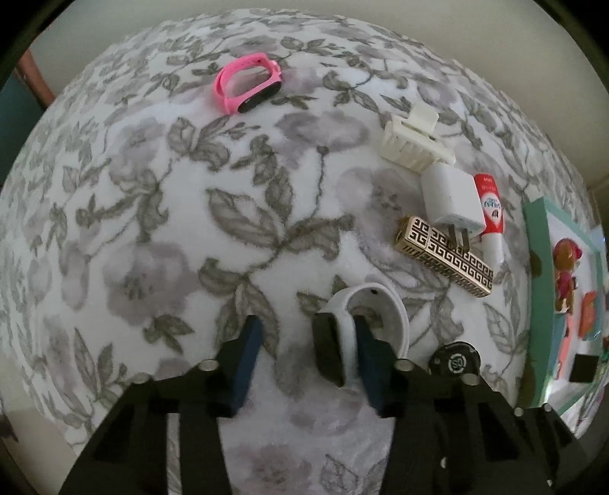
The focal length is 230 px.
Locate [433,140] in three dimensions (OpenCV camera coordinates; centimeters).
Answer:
(9.2, -8.6, 13.1)

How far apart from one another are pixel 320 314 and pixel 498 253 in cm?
14.2

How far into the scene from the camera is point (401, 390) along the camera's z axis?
68 mm

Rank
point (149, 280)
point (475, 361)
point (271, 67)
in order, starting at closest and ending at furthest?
point (475, 361), point (149, 280), point (271, 67)

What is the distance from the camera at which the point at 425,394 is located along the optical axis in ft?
0.204

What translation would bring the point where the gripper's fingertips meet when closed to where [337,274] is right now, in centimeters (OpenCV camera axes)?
(1.9, -2.7, 0.2)

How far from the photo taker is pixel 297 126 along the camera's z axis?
0.505 ft

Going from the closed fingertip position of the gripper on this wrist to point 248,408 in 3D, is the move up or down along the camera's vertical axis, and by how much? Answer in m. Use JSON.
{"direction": "down", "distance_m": 0.049}

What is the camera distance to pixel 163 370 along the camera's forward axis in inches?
4.45

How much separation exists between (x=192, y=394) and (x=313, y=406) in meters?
0.077

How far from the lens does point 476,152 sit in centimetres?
16.5

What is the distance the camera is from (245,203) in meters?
0.138

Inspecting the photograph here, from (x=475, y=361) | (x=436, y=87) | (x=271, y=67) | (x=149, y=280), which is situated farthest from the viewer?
(x=436, y=87)

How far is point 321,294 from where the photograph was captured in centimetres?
13.0

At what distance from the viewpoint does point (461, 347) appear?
0.363 ft

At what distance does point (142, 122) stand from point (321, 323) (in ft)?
0.750

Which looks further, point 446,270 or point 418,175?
point 418,175

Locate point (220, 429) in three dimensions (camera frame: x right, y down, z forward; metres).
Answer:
(-0.050, 0.101, 0.108)

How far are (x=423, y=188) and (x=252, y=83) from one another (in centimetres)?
16.5

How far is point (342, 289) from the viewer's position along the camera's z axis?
0.430ft

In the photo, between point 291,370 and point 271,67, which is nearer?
point 291,370

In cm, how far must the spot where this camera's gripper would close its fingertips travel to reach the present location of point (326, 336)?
2.9

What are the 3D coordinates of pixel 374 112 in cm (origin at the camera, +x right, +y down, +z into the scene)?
(6.0, -12.7, 16.3)

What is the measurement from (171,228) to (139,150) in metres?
0.089

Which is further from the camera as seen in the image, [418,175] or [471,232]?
[418,175]

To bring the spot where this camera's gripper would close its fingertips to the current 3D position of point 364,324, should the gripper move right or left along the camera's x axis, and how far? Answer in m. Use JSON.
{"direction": "right", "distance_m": 0.029}

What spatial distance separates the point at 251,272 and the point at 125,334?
0.321 feet
